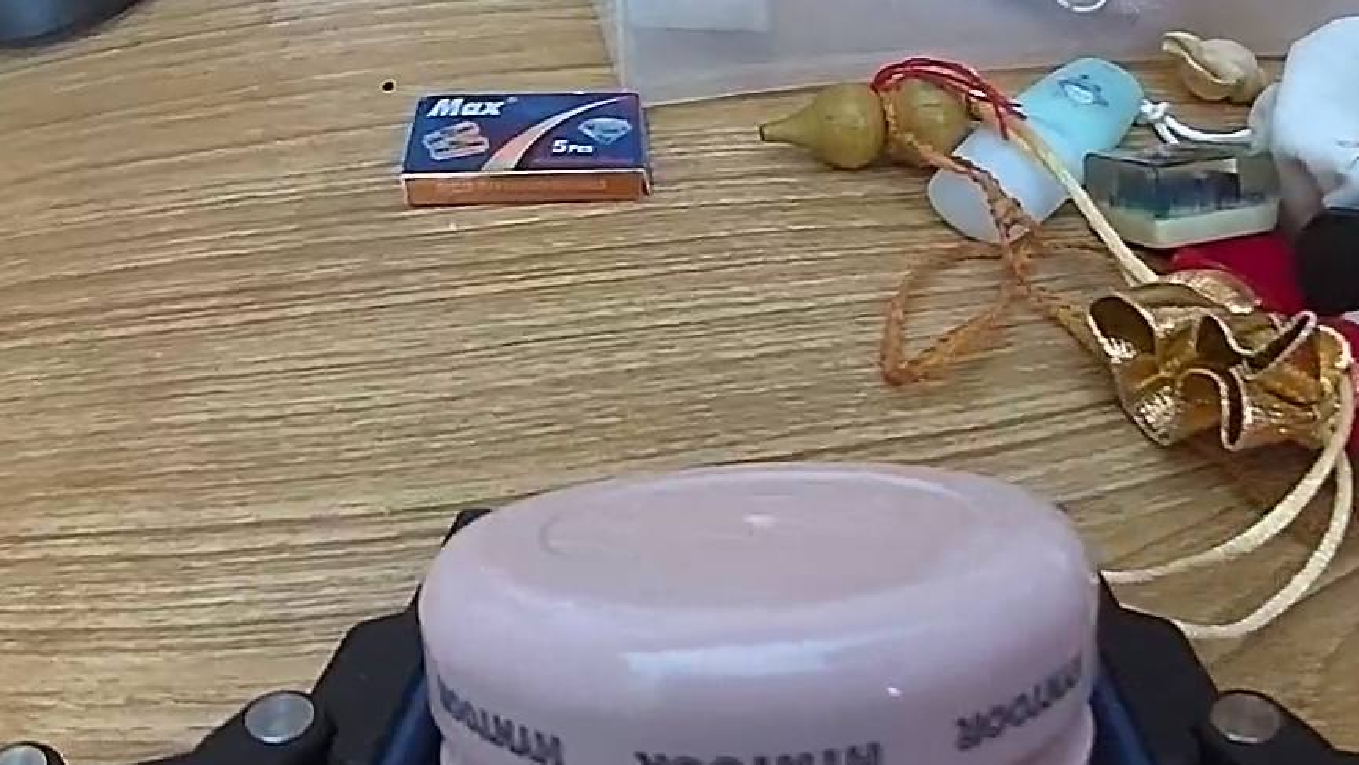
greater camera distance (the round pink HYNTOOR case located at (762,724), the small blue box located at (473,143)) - The small blue box
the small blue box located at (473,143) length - 2 inches
